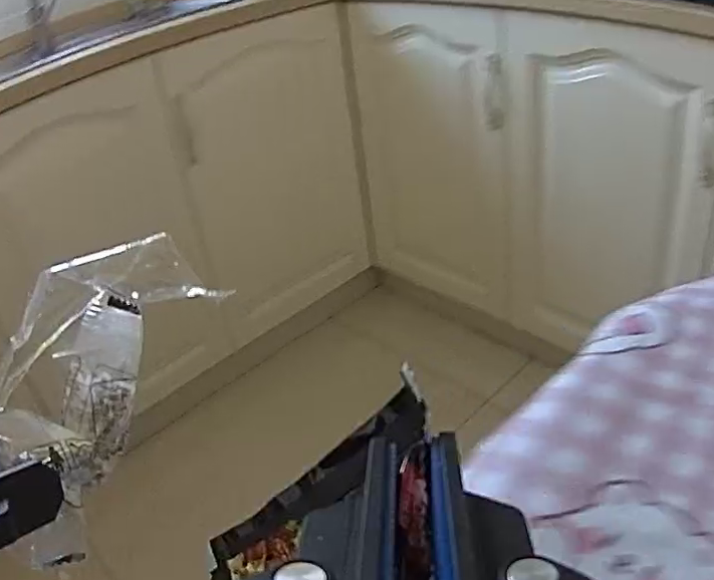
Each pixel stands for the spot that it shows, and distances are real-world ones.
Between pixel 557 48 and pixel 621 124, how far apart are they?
161mm

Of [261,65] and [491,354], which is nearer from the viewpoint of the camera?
[261,65]

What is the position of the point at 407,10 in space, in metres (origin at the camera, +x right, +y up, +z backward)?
(0.089, 0.537, -1.103)

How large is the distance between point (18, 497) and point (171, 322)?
1.117 m

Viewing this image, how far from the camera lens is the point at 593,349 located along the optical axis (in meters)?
0.310

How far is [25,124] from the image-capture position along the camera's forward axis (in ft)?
2.862

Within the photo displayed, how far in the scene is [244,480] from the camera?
3.811ft

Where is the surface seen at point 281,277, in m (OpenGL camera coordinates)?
(-0.170, 0.028, -1.394)

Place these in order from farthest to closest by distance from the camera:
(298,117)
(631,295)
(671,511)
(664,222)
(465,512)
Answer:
(298,117) > (631,295) > (664,222) > (671,511) > (465,512)

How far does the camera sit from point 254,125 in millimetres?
1189

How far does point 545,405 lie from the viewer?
0.926ft

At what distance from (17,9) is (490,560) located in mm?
1609

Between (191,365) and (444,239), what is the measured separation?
0.617 meters

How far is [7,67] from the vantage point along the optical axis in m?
1.111

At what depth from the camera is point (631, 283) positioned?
1.029m

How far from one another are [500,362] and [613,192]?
1.671 feet

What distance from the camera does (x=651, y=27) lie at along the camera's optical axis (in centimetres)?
77.1

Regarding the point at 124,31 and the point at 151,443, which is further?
the point at 151,443

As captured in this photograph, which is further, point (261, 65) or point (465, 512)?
point (261, 65)

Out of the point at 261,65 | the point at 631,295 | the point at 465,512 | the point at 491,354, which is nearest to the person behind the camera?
the point at 465,512

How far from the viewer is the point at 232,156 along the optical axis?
3.886 feet

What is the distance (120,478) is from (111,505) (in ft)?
0.236

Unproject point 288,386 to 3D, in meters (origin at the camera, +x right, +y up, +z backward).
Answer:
(-0.154, -0.216, -1.373)
